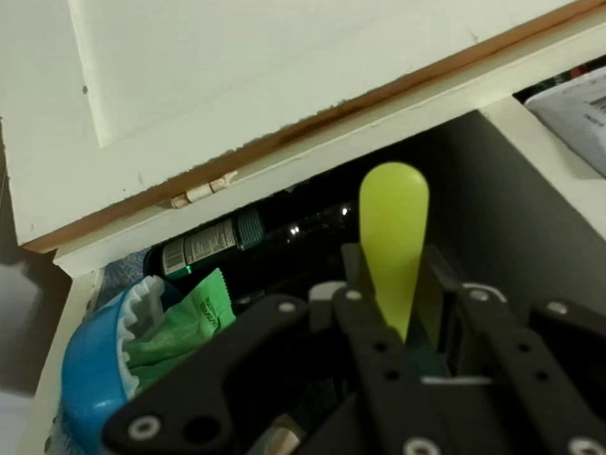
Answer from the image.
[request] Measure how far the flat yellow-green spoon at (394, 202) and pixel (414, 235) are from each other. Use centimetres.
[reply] 1.4 cm
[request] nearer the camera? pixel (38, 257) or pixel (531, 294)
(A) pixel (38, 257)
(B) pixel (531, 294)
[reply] B
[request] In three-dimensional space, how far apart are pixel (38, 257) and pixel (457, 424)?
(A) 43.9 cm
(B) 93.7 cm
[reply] A
